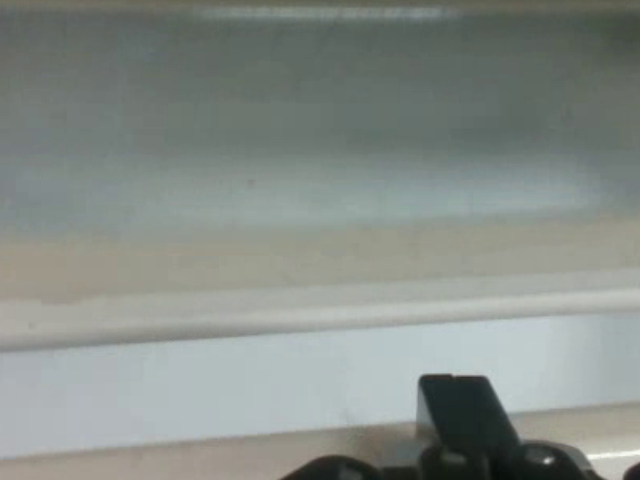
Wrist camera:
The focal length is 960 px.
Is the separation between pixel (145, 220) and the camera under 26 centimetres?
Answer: no
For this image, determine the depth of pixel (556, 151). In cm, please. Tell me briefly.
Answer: Looks like 45.4 centimetres.
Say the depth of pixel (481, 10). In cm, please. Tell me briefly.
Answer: Looks like 47.4 centimetres.
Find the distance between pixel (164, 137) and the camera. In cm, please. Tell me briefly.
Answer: 41.5 centimetres.
